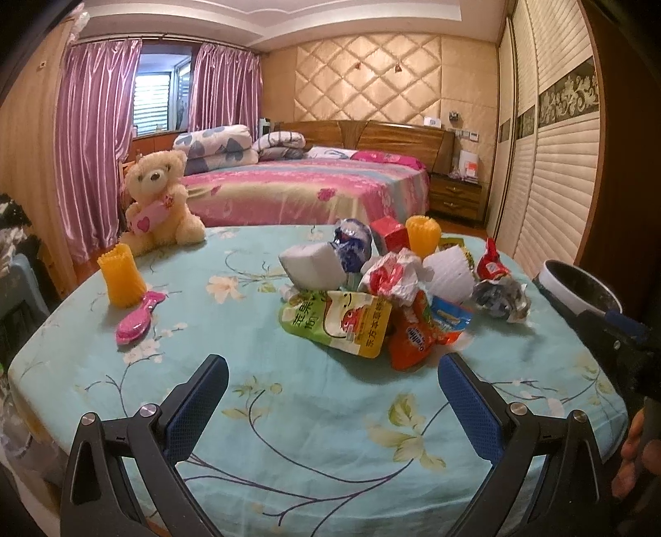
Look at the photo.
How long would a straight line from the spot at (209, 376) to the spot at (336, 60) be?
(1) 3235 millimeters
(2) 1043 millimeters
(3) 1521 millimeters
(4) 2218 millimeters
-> 1
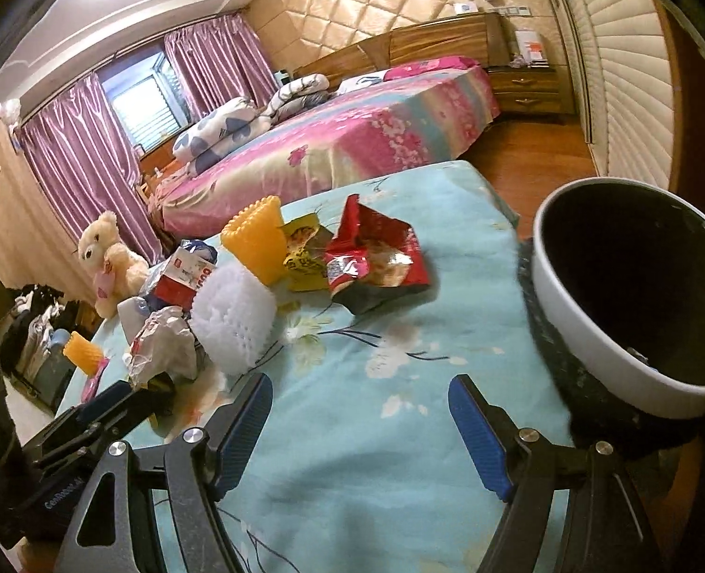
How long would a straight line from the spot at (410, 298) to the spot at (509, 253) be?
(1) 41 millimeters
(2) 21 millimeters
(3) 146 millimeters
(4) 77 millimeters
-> 4
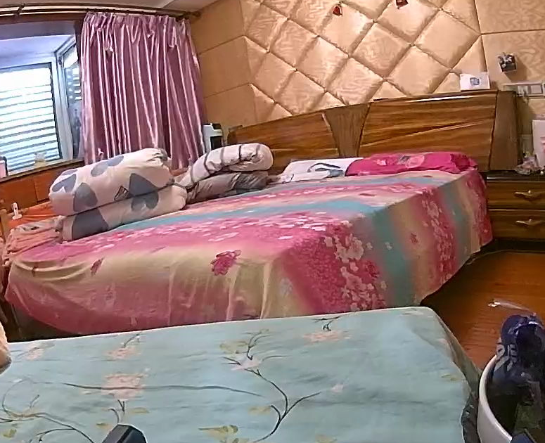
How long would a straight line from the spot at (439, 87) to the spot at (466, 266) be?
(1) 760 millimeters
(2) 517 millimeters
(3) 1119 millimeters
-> 3
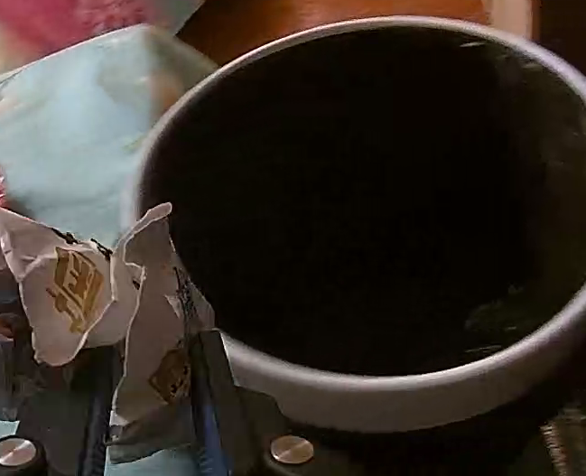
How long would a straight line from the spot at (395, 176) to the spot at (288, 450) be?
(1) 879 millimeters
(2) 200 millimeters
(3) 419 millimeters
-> 2
